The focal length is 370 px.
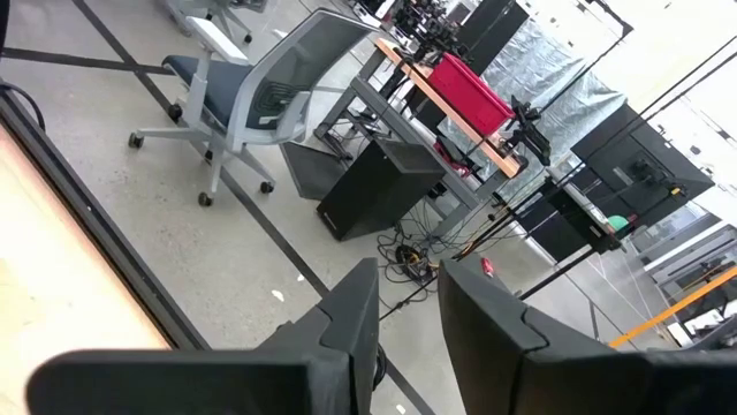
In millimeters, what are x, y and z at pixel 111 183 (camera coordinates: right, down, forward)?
(-993, -97, 1411)

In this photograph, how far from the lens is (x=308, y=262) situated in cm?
178.9

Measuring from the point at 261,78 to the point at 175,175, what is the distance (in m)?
0.66

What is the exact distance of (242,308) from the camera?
1.40 meters

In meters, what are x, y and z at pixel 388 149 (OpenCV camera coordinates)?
(0.084, -0.292, 1.828)

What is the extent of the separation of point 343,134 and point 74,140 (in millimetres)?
1755

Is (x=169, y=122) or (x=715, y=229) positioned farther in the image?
(x=715, y=229)

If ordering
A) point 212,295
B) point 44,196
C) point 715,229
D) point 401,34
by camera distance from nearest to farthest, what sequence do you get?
point 44,196, point 212,295, point 401,34, point 715,229

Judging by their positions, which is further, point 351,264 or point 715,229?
point 715,229

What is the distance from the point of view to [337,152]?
2.70 metres

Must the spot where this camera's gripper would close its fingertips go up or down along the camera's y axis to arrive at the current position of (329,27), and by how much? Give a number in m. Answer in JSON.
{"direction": "up", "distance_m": 0.620}

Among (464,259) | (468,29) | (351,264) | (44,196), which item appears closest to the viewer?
(44,196)

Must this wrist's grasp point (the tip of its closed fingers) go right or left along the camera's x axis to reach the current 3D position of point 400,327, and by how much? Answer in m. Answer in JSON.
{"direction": "right", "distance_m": 0.140}

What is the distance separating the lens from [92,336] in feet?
1.05

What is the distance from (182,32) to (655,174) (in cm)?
303.2

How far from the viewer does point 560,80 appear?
11.150 feet

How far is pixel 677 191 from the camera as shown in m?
1.92

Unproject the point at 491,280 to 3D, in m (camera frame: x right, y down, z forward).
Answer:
(0.896, 0.535, 2.792)

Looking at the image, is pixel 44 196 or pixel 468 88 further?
pixel 468 88

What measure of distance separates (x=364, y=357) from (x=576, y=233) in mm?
2438

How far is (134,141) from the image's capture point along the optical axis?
1575 millimetres

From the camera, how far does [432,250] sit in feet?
8.58

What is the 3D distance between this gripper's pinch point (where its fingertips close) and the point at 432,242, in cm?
256.5

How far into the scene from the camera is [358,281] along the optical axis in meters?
0.09

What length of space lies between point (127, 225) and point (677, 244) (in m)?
5.97

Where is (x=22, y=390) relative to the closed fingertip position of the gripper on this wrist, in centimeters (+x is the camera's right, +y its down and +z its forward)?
(-26.8, 11.5, 16.4)

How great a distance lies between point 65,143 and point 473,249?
246.8 cm
